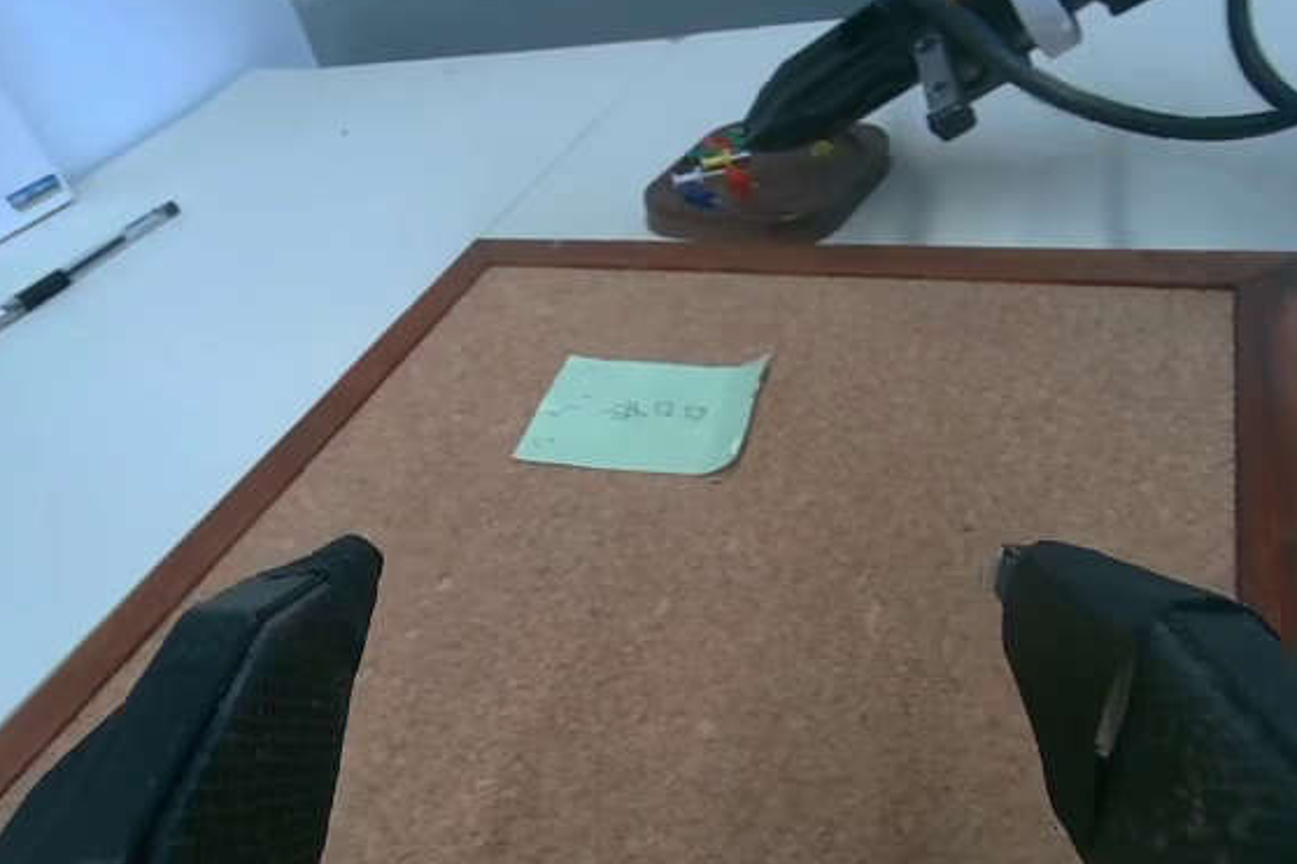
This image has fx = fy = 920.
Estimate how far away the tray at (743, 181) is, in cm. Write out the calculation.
Physical size ≈ 9.6 cm
Opposite edges: (653, 181), (881, 181)
Size in the image = 881 - 653 = 228 px
Depth = focal length * physical size / size in the image = 920 * 9.6 / 228 = 38.7 cm
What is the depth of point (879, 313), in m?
0.29
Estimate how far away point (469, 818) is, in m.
0.19
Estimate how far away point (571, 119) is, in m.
0.52
